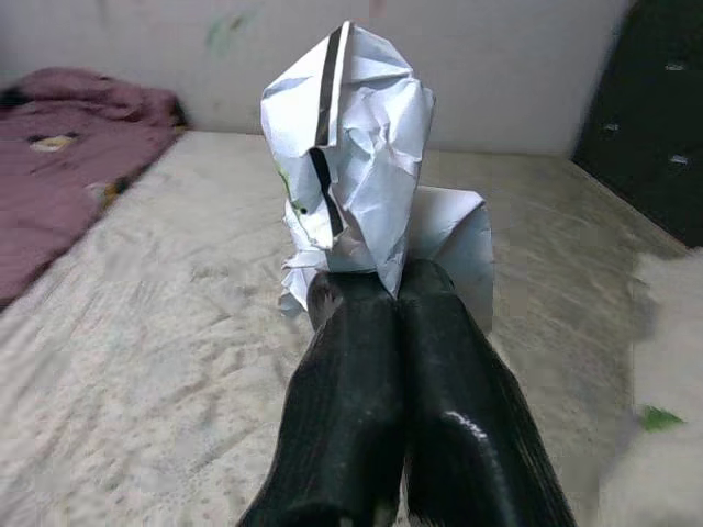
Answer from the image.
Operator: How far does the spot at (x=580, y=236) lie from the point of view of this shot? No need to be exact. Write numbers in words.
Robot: one hundred one centimetres
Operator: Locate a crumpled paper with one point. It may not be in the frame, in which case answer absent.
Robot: (x=353, y=177)
